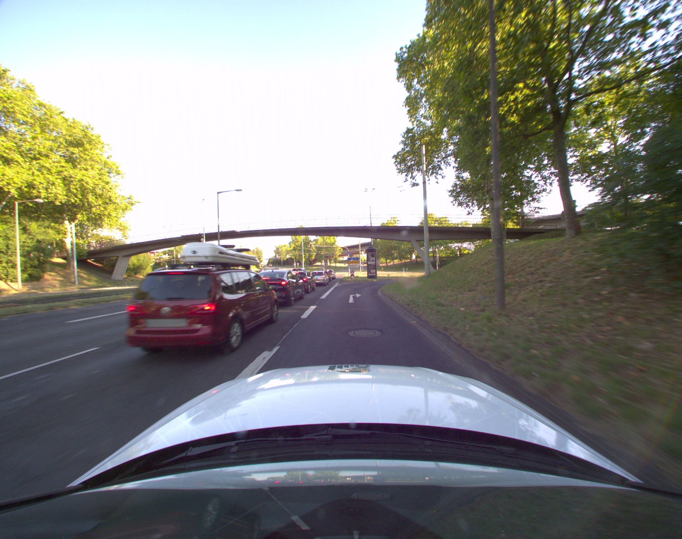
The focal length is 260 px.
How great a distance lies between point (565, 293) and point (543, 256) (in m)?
3.59

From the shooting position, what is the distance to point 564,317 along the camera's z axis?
201 inches

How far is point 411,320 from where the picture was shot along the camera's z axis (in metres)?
7.22

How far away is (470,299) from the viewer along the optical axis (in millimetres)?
8764

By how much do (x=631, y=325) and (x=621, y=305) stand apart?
91 centimetres

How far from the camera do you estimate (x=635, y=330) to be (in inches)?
155

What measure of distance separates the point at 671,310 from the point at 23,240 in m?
50.9

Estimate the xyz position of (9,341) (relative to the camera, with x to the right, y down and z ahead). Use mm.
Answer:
(-7332, 1588, 5567)

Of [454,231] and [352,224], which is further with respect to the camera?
[352,224]

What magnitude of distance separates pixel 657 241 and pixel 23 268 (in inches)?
2015

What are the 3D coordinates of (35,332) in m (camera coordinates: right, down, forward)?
(-7.73, 1.59, 6.35)

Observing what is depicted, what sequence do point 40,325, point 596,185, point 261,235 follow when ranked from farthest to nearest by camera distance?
point 261,235, point 40,325, point 596,185

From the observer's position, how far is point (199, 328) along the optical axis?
4.29 meters

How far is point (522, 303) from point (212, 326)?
7257 millimetres

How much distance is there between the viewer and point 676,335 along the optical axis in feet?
11.7

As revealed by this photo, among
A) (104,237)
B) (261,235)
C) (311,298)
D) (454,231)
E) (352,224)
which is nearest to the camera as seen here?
(311,298)

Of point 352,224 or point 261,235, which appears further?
point 261,235

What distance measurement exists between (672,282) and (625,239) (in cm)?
108

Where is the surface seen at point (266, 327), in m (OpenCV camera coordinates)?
(-2.01, 1.50, 6.50)

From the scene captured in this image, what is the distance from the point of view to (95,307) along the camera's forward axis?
1088 cm

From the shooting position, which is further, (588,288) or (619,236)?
(588,288)

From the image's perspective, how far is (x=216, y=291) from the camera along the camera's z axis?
453 centimetres

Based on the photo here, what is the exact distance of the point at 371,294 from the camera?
15.2 metres
